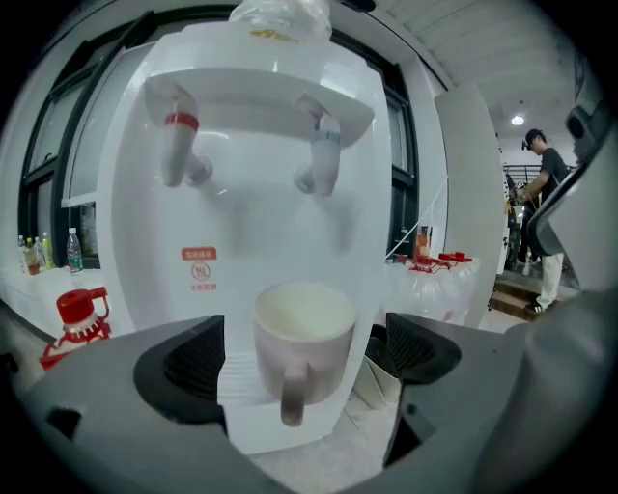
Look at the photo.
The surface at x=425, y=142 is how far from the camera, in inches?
It's about 34.7 in away.

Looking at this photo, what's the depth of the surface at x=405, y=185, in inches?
It's about 41.2 in away.

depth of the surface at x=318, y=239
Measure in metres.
Somewhere near 0.150 m.

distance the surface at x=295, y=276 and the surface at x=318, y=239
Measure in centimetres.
Around 4.4 cm.

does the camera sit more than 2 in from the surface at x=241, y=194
yep

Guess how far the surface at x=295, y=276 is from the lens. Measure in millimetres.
The depth is 146 mm.

